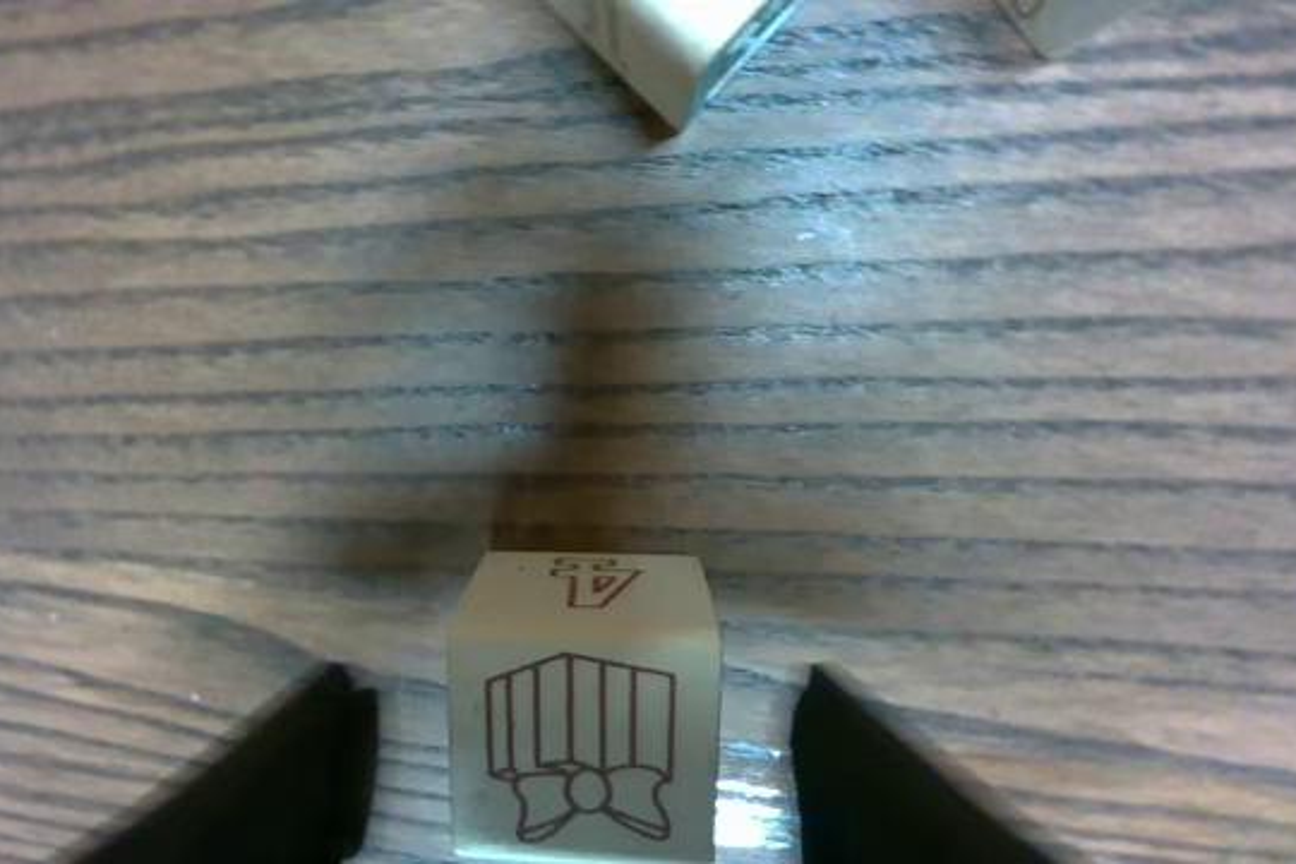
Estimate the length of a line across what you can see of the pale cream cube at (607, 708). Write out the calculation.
True span ≈ 2.9 cm
Endpoints: (450, 708), (718, 708)
Apparent span = 718 - 450 = 268 px
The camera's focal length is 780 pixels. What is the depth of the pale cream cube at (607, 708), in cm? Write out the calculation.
Distance = focal length × true span / apparent span = 780 × 2.9 / 268 = 8.4 cm
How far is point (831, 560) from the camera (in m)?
0.110
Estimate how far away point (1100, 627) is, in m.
0.109
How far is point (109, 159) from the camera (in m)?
0.111
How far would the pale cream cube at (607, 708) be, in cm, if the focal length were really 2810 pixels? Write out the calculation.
Distance = focal length × true span / apparent span = 2810 × 2.9 / 268 = 30.4 cm
